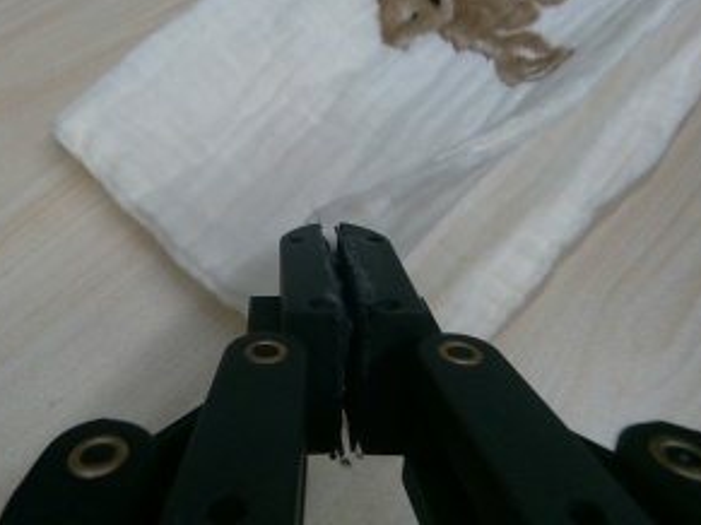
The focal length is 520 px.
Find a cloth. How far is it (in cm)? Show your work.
Position in the image: (268, 124)
Opposite edges: (61, 142), (668, 142)
Size in the image = 668 - 61 = 607 px
Actual size ≈ 19.9 cm
Distance = focal length * actual size / size in the image = 520 * 19.9 / 607 = 17.0 cm
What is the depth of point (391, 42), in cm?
18.8
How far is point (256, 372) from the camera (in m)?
0.069
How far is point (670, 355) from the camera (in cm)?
14.2
